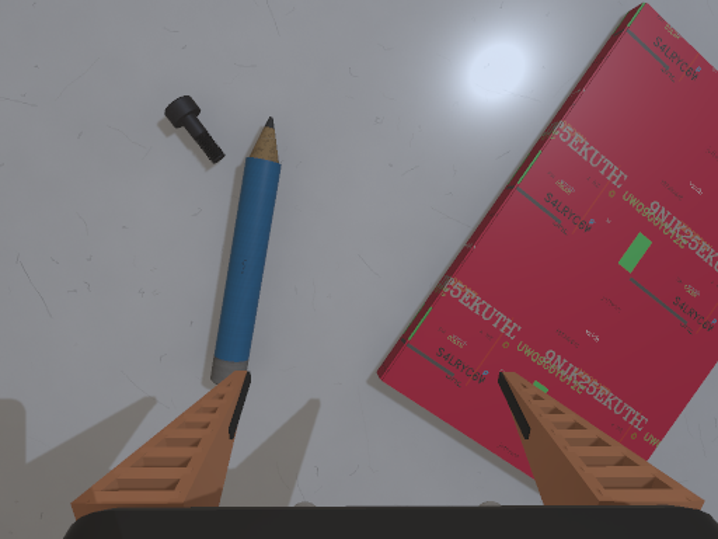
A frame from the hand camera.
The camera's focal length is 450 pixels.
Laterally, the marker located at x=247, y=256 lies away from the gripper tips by 5.7 cm left.
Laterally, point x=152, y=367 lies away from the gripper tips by 11.1 cm left.
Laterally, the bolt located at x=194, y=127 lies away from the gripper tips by 8.1 cm left.
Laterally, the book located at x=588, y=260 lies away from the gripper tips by 12.4 cm right.
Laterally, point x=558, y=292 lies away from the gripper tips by 10.7 cm right.
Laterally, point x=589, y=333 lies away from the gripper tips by 12.7 cm right.
